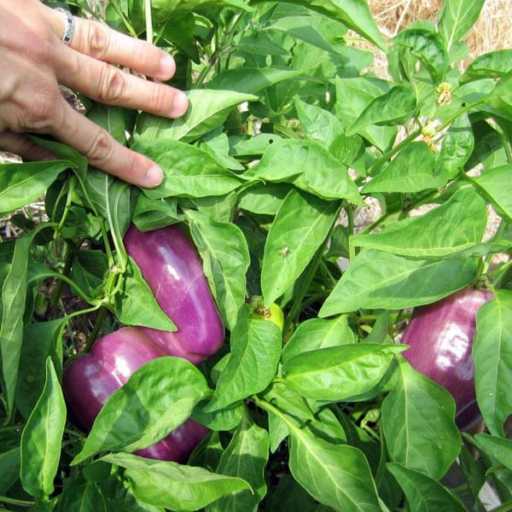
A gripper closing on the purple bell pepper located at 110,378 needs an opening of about 6.7 centimeters.
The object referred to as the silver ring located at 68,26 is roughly 2.0 centimeters long.
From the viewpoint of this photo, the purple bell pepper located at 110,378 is 57.5 centimeters away.
